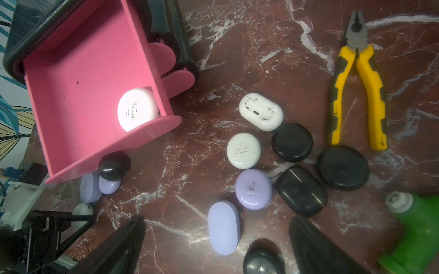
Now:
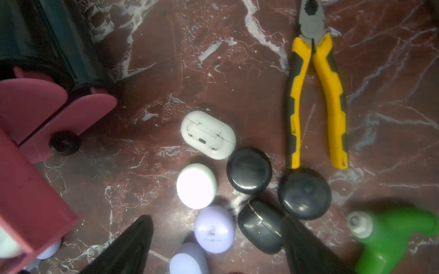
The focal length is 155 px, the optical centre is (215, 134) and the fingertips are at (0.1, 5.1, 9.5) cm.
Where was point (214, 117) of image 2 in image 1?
[267, 99]
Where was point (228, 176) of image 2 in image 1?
[272, 144]
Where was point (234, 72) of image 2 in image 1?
[287, 71]
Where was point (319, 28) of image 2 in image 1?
[363, 41]
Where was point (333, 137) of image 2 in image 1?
[372, 121]
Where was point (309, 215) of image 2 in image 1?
[345, 186]
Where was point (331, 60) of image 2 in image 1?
[373, 63]
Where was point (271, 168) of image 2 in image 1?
[312, 145]
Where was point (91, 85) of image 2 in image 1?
[184, 64]
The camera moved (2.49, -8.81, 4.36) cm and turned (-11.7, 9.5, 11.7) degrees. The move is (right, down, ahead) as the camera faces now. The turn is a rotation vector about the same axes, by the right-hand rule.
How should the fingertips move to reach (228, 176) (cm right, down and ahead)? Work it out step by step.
Same point in image 1: (272, 144)
Lens distortion: small
With the camera's turn undone = (272, 144) rotated by (11.7, -9.5, -11.7) degrees = (243, 104)
Disparity in y = 104 − 176 = -72 px
Pixels from centre = 104 − 134 = -30 px
Depth = (focal length × move down − pixels from centre × move ahead) ÷ disparity = (155 × (-8.81) − (-30) × 4.36) ÷ (-72) = (-1365.55 − (-130.8)) ÷ (-72) = -1234.75 ÷ (-72) = 17.1 cm
Right of the camera ≈ 1.4 cm
Down from the camera ≈ 4.3 cm
From the fingertips = (right, down, depth) − fingertips = (1.4, 4.3, 17.1) − (0.1, 5.1, 9.5) = (1.3, -0.8, 7.6) cm
Is that point where the fingertips would close? no
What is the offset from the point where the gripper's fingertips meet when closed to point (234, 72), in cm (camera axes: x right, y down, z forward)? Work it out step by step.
Same point in image 1: (287, 71)
Lens distortion: small
With the camera's turn undone = (287, 71) rotated by (11.7, -9.5, -11.7) degrees = (246, 23)
Disparity in y = 23 − 72 = -49 px
Pixels from centre = 23 − 134 = -111 px
Depth = (focal length × move down − pixels from centre × move ahead) ÷ disparity = (155 × (-8.81) − (-111) × 4.36) ÷ (-49) = (-1365.55 − (-483.96)) ÷ (-49) = -881.59 ÷ (-49) = 18.0 cm
Right of the camera ≈ 2.2 cm
Down from the camera ≈ -6.9 cm
From the fingertips = (right, down, depth) − fingertips = (2.2, -6.9, 18.0) − (0.1, 5.1, 9.5) = (2.1, -12.0, 8.5) cm
Is that point where the fingertips would close? no
